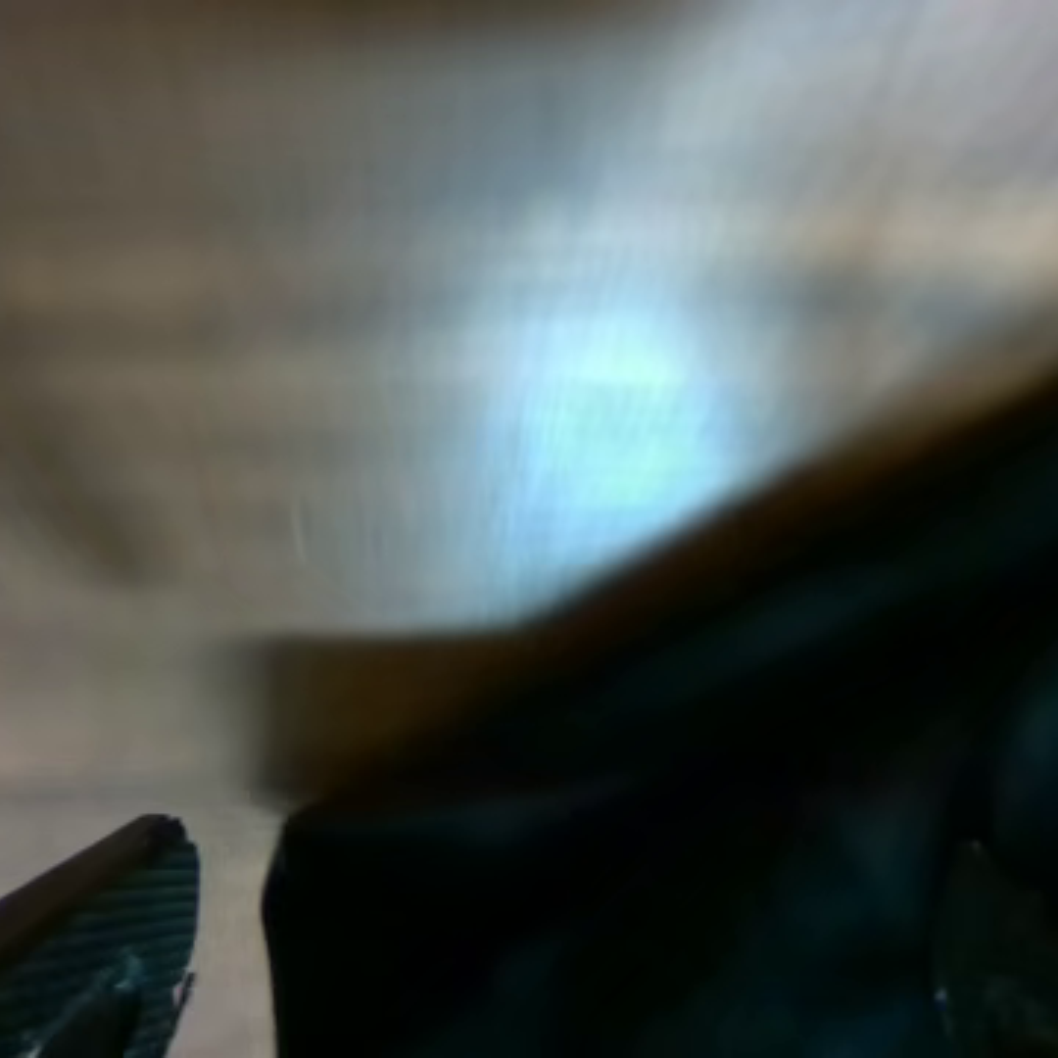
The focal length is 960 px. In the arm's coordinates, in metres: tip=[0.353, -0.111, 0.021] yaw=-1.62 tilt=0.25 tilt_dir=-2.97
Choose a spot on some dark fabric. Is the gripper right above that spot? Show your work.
Dark fabric: at (874, 718)
Going straight down, the gripper lands at: (553, 646)
Gap right in the image ≈ 0.042 m
Gap up in the image ≈ -0.011 m
Image right, in the arm's axes = (cos(yaw), sin(yaw)) = (cos(-1.62), sin(-1.62)) = (-0.049, -0.999)
Image up, in the arm's axes = (-sin(yaw), cos(yaw)) = (0.999, -0.049)
Move = gap right × image right + gap up × image up = 0.042 × (-0.049, -0.999) + (-0.011) × (0.999, -0.049) = (-0.013, -0.041) m
New position = tip + move = (0.353, -0.111) + (-0.013, -0.041) = (0.340, -0.152) m
Length of the move = √((-0.013)² + (-0.041)²) = 0.043 m
Lined up (within 0.02 m)? 0.043 ≥ 0.02, so no
